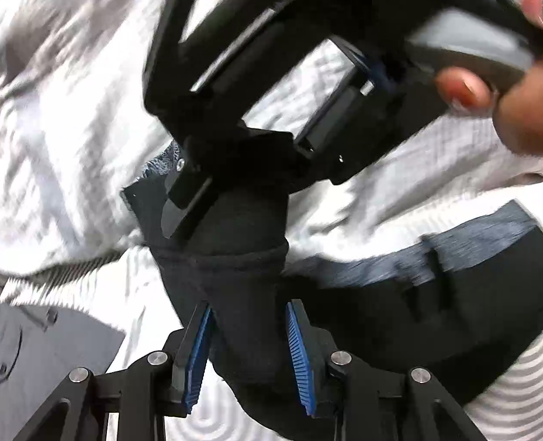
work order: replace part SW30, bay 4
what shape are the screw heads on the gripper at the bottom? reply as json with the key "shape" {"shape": "round"}
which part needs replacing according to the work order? part SW30
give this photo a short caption handling dark clothing on a bed
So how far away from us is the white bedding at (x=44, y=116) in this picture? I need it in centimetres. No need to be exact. ~25 centimetres
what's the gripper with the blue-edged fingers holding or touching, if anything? it looks to be closing on a piece of dark fabric.
